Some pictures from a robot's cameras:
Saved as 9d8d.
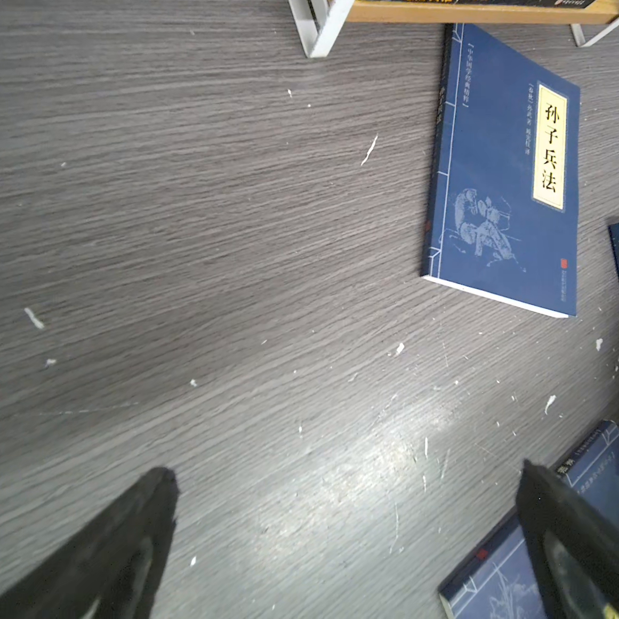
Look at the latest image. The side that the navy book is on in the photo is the right.
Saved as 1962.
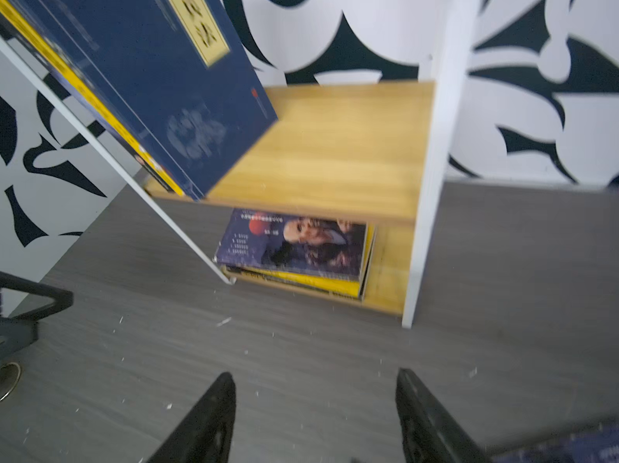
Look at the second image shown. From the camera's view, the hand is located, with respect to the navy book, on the right.
